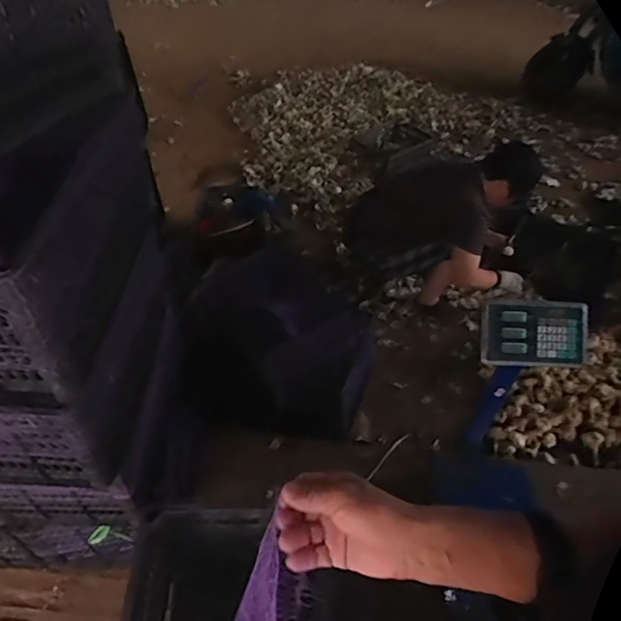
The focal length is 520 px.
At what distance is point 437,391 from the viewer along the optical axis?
1984 millimetres

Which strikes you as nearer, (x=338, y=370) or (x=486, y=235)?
(x=338, y=370)

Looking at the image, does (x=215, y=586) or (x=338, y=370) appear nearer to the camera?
(x=215, y=586)

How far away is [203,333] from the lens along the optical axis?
1.51m

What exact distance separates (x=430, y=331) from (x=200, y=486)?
1113 millimetres

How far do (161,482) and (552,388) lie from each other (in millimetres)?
1397

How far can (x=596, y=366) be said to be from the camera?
1.96 meters

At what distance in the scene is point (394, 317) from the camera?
92.37 inches

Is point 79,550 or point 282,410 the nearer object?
point 79,550

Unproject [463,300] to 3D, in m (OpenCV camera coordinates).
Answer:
(0.692, -0.047, 2.367)

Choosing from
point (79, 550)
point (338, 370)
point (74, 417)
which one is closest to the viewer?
point (74, 417)

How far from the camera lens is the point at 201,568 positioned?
2.960 feet

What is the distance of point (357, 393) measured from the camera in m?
1.88

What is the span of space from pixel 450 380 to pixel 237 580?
1.29 metres

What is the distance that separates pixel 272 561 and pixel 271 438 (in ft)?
3.90

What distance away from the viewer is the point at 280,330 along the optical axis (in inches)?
64.48

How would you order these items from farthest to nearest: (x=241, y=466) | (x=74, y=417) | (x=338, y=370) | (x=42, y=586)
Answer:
(x=338, y=370)
(x=241, y=466)
(x=42, y=586)
(x=74, y=417)

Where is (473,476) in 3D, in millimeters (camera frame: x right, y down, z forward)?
(521, 528, 1671)

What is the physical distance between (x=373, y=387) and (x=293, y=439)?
410 millimetres

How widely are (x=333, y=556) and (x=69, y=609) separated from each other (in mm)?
1184

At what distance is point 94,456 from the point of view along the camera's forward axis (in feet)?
2.54

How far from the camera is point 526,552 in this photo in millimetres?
446

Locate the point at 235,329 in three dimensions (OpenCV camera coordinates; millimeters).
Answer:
(-225, 57, 1577)
